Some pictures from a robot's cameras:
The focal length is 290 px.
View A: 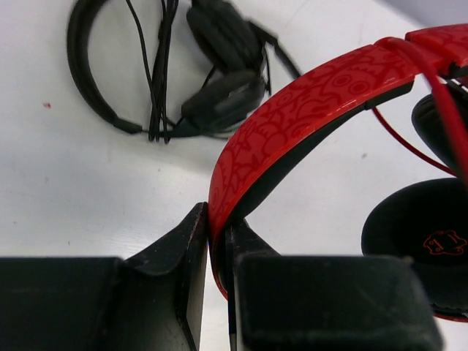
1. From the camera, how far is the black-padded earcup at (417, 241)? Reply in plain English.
It's 161 mm away.
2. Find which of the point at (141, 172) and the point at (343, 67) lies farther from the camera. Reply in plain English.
Looks like the point at (141, 172).
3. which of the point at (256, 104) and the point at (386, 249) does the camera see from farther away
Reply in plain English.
Farther: the point at (256, 104)
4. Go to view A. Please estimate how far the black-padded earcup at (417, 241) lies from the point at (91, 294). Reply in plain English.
I'd say 179 mm.
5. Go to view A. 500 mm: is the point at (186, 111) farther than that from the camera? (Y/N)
N
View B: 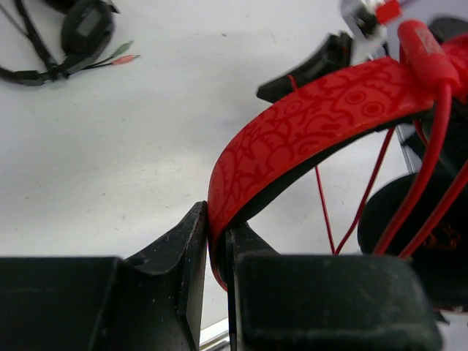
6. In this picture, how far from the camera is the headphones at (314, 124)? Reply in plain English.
Close to 85 mm.
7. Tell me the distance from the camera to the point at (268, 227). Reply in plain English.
Approximately 521 mm.
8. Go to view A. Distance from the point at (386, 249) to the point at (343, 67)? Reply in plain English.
Just about 127 mm.
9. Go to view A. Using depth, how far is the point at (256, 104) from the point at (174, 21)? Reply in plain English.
I'd say 132 mm.
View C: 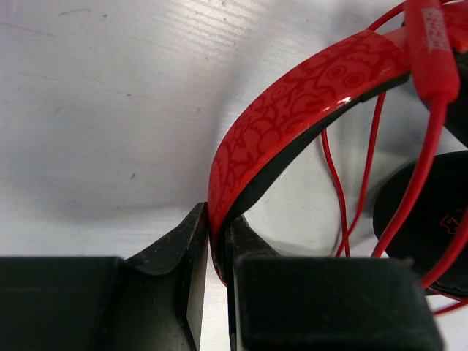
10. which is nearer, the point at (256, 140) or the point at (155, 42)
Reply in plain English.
The point at (256, 140) is nearer the lens.
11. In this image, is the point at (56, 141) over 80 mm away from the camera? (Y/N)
Y
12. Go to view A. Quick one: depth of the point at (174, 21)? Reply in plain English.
315 mm, roughly.
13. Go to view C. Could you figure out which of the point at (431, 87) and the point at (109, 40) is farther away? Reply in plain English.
Probably the point at (109, 40).
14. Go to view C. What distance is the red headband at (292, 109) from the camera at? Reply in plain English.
About 85 mm from the camera.
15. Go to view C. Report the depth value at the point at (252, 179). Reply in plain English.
The camera is 92 mm from the point at (252, 179).
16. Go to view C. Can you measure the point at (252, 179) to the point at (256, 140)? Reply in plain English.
That's roughly 12 mm.
